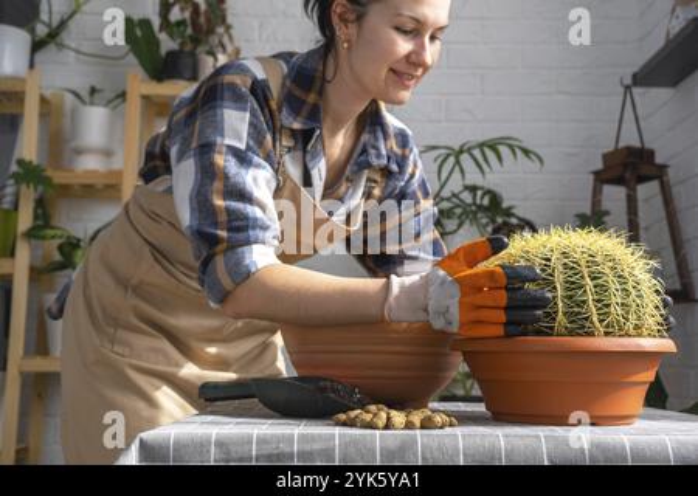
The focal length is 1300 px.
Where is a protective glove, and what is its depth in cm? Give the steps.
Location: (469, 293)
Endpoints: (387, 298), (549, 295)
Size in pixels = √((549 − 387)² + (298 − 295)²) = 162 px
Real size ≈ 22.9 cm
Distance from the camera = focal length × real size / size in pixels = 1300 × 22.9 / 162 = 183.8 cm
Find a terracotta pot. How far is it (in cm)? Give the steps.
Location: (565, 377)
Endpoints: (475, 377), (653, 377)
Size in pixels = 653 − 475 = 178 px
Real size ≈ 24.5 cm
Distance from the camera = focal length × real size / size in pixels = 1300 × 24.5 / 178 = 178.9 cm
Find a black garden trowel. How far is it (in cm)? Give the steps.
Location: (290, 394)
Endpoints: (199, 389), (373, 402)
Size in pixels = √((373 − 199)² + (402 − 389)²) = 174 px
Real size ≈ 24.5 cm
Distance from the camera = focal length × real size / size in pixels = 1300 × 24.5 / 174 = 183.0 cm
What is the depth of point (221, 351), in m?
2.736
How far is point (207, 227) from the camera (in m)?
2.087
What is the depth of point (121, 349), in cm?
261.0
